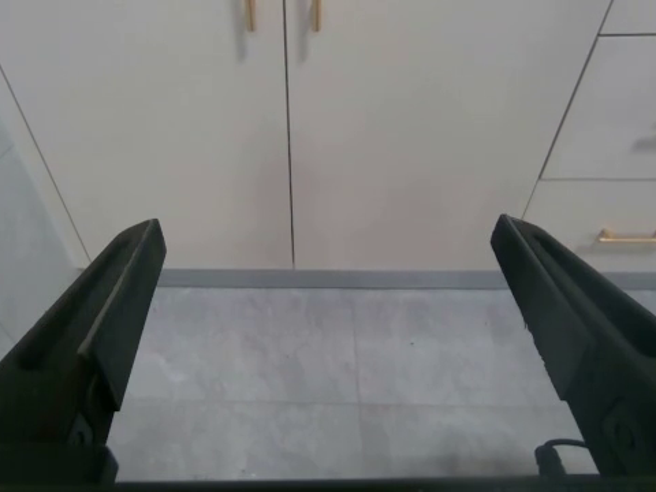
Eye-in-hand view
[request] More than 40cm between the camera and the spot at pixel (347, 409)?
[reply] Yep.
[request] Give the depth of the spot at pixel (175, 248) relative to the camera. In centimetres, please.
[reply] About 86.8cm from the camera.
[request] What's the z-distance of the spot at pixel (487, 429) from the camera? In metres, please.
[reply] Roughly 0.811m.
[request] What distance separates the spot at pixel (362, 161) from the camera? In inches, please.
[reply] Close to 29.6in.
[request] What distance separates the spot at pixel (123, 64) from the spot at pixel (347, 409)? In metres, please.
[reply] About 0.686m.
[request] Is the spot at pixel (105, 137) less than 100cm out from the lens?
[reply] Yep.
